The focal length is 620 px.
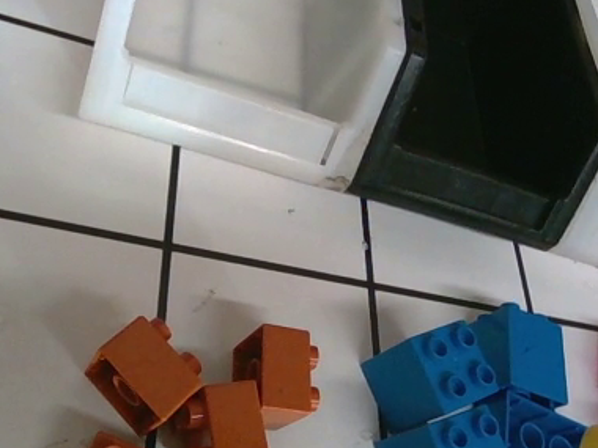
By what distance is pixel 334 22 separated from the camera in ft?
1.041

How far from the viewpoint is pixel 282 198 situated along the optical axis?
0.984ft

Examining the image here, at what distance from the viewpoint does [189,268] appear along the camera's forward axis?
26.0 cm

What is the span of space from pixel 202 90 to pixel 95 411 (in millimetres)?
129

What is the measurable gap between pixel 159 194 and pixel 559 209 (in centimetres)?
19.5

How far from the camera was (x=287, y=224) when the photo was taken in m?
0.294

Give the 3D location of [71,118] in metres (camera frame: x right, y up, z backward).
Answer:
(-0.100, 0.046, -0.268)

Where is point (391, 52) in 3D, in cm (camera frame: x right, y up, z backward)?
(3.8, 7.1, -26.2)

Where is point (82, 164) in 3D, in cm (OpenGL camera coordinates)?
(-9.2, 2.5, -26.0)

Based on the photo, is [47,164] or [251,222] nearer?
[47,164]

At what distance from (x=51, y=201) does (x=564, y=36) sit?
278mm

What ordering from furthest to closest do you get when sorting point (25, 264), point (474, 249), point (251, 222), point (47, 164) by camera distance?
1. point (474, 249)
2. point (251, 222)
3. point (47, 164)
4. point (25, 264)

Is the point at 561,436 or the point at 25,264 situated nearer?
the point at 25,264

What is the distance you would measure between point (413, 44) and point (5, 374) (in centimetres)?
20.5

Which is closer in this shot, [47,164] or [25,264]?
[25,264]

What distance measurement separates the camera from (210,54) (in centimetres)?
32.0

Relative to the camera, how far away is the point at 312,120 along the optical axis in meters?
0.267

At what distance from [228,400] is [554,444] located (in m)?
0.161

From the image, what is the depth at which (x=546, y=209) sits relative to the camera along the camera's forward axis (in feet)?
1.039

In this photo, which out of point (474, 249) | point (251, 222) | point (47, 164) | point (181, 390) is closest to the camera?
point (181, 390)

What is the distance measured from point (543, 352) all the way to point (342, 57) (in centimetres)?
16.3

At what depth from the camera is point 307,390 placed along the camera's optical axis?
0.223m

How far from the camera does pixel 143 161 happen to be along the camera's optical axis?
27.4 centimetres
